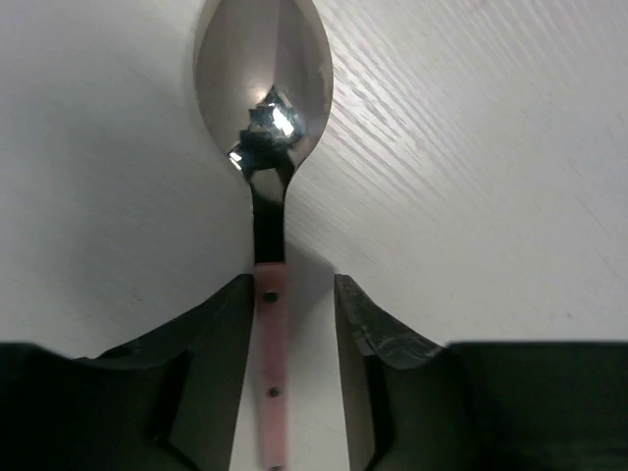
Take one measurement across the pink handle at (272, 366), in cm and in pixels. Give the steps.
Real size ≈ 1.0 cm
Edges: (261, 367), (286, 366)
Size in the image = √((286 − 261)² + (367 − 366)²) = 25 px
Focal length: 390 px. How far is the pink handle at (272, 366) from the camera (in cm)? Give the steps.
Depth = focal length × real size / size in the image = 390 × 1.0 / 25 = 15.6 cm
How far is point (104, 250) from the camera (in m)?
0.134
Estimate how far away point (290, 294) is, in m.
0.153
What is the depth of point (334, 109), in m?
0.131
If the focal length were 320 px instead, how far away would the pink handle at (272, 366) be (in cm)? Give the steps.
Depth = focal length × real size / size in the image = 320 × 1.0 / 25 = 12.8 cm
